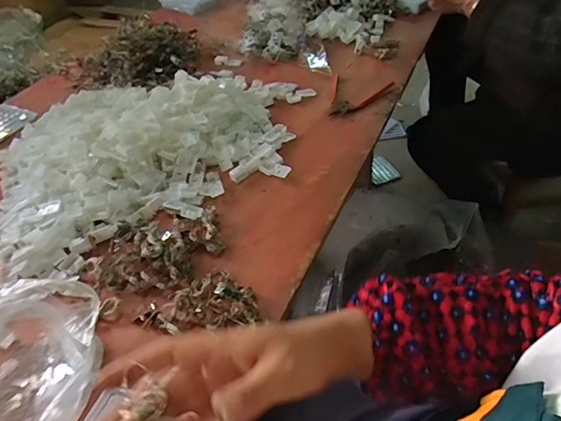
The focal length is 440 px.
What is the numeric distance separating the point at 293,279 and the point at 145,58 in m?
0.602

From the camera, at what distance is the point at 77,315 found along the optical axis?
49.0cm

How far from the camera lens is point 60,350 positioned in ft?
1.630

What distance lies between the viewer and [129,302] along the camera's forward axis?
0.535 metres

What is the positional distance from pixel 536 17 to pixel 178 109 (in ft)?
2.102

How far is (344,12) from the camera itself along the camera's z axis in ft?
3.194

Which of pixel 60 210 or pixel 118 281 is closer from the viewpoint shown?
pixel 118 281

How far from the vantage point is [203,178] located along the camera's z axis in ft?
2.206

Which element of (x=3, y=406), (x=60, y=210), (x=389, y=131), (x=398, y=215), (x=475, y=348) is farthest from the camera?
(x=389, y=131)

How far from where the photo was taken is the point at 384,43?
90.9 cm

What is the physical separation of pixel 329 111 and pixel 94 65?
0.500 metres

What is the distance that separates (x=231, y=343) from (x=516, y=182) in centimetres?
114.0

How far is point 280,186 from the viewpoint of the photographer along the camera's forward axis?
645 mm

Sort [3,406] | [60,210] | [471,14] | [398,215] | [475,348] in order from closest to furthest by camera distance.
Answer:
1. [475,348]
2. [3,406]
3. [60,210]
4. [471,14]
5. [398,215]

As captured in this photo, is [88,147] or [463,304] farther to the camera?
[88,147]

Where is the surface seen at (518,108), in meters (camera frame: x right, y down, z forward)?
(0.511, -0.219, 0.904)

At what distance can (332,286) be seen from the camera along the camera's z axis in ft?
3.788

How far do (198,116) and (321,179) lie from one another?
220 mm

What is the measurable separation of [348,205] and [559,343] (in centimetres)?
105.1

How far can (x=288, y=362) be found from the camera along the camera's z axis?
0.281 m

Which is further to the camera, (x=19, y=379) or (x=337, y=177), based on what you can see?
(x=337, y=177)

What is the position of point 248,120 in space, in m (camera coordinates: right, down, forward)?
(-0.053, -0.150, 0.744)

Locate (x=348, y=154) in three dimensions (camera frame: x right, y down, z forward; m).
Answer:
(0.108, -0.088, 0.687)
